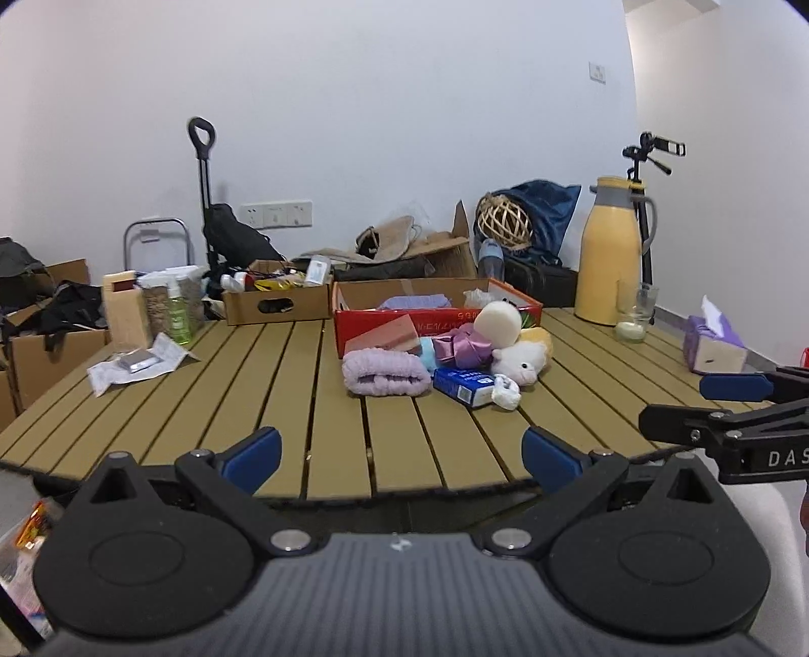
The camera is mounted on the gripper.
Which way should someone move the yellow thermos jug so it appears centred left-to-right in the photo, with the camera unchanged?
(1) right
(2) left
(2)
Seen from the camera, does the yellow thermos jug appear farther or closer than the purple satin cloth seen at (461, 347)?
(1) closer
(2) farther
(2)
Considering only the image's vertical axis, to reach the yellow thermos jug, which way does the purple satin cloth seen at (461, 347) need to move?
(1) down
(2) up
(2)
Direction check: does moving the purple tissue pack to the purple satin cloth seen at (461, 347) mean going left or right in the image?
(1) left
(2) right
(1)
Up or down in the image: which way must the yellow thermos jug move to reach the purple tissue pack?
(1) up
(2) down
(2)
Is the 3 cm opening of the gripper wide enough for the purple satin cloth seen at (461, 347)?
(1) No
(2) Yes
(1)
